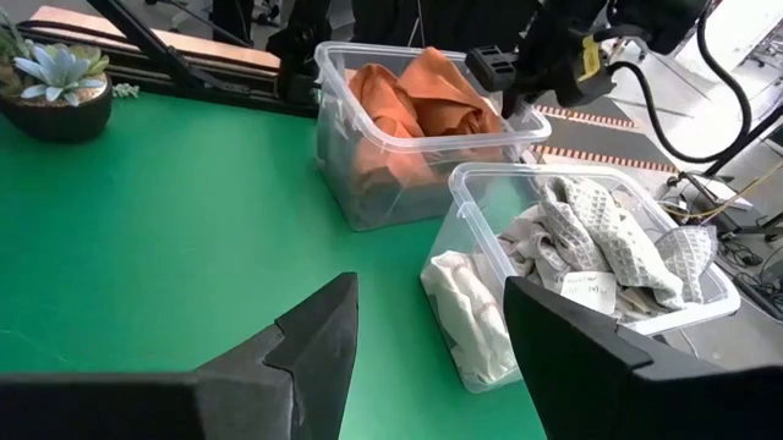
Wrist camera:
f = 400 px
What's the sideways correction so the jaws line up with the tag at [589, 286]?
For the tag at [589, 286]: 11.4 cm right.
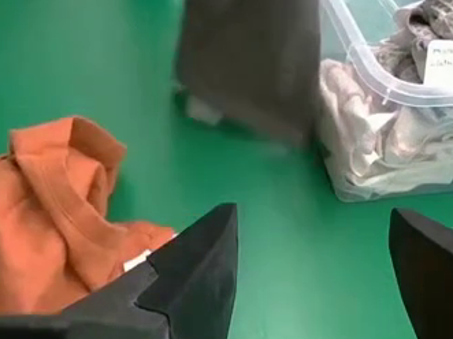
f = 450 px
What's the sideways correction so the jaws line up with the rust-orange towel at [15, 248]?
For the rust-orange towel at [15, 248]: 14.6 cm left.
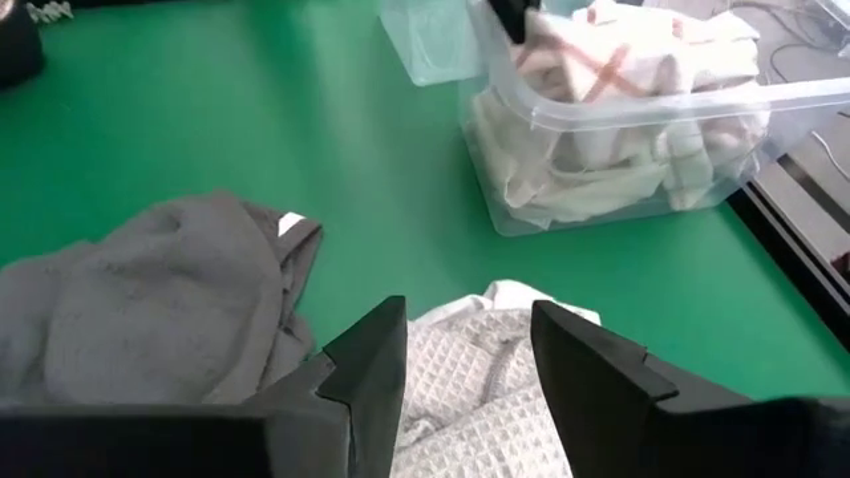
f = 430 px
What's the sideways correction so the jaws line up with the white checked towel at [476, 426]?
For the white checked towel at [476, 426]: 1.1 cm right.
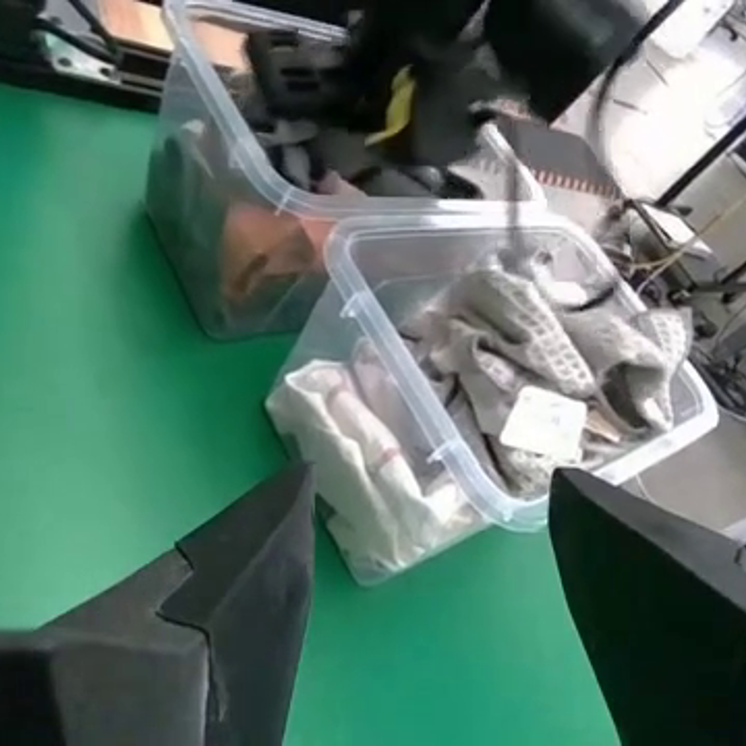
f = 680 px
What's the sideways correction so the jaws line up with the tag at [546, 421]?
For the tag at [546, 421]: 6.4 cm right.
